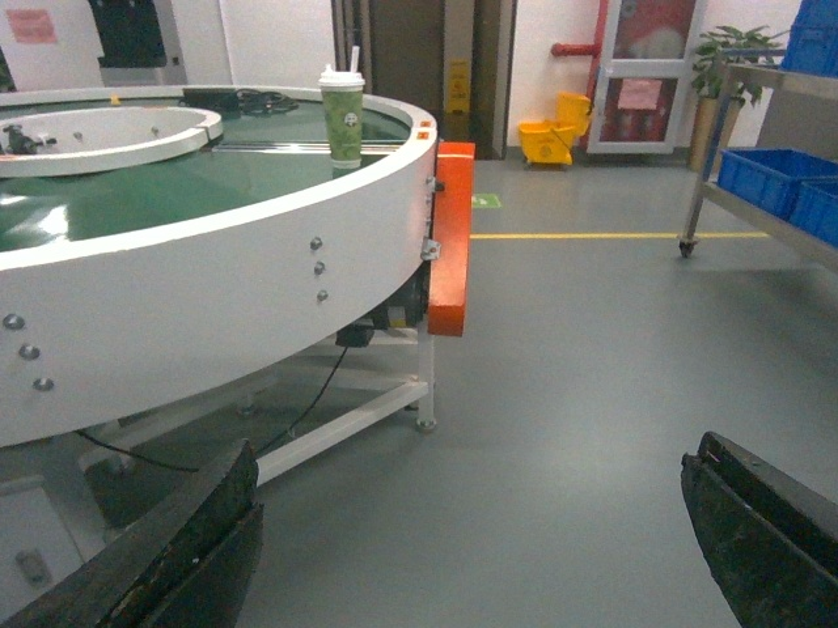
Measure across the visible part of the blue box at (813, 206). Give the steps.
Real size ≈ 18.1 cm
Edges: (813, 183), (813, 234)
Apparent size = 234 - 183 = 51 px
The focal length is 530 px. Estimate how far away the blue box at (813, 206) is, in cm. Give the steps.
Depth = focal length × real size / apparent size = 530 × 18.1 / 51 = 188.1 cm
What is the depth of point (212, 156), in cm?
116.4
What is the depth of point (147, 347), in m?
0.681
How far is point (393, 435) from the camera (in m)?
1.556
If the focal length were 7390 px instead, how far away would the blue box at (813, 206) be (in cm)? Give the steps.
Depth = focal length × real size / apparent size = 7390 × 18.1 / 51 = 2622.7 cm
